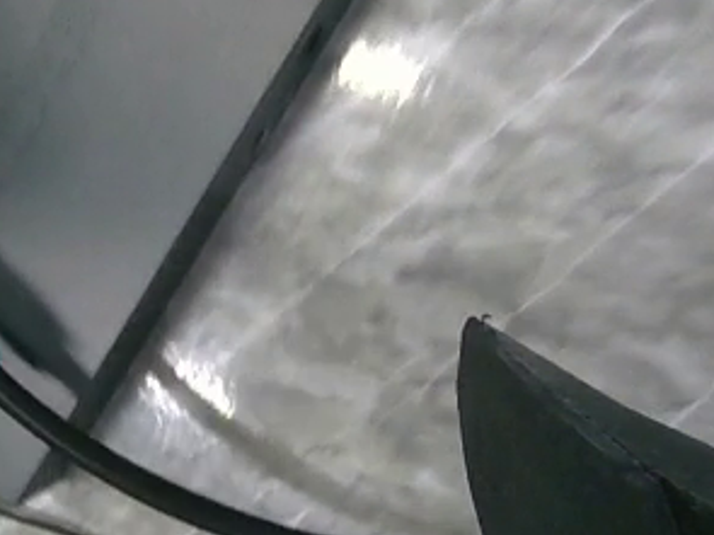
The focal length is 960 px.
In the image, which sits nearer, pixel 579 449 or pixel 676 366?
pixel 579 449

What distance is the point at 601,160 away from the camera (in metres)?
0.224

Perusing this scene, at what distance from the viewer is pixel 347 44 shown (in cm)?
23.1

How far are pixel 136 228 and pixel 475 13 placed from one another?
0.308 feet

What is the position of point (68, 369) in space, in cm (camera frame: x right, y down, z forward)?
(-6.6, 2.4, 21.5)

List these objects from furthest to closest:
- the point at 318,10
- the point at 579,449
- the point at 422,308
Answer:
the point at 422,308 → the point at 318,10 → the point at 579,449

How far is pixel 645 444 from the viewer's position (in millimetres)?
99

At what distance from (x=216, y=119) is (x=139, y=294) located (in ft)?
0.141

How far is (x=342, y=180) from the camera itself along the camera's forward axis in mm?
231

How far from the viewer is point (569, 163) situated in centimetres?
22.5

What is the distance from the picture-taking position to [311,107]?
9.13 inches

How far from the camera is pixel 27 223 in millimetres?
215

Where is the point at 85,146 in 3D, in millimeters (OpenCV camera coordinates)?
(-62, -28, 213)

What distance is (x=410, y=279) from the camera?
0.230 metres

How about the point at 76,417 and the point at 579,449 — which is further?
the point at 76,417

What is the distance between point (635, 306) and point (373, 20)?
0.293 ft

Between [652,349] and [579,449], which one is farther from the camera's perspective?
[652,349]

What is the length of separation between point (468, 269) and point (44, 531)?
128 millimetres

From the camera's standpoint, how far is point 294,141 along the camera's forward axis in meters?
0.232

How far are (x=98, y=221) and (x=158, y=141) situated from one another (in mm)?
23

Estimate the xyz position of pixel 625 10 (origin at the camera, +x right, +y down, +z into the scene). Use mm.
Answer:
(60, -58, 223)

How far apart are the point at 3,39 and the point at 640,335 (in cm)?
16.2

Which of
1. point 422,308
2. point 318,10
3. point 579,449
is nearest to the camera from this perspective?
point 579,449
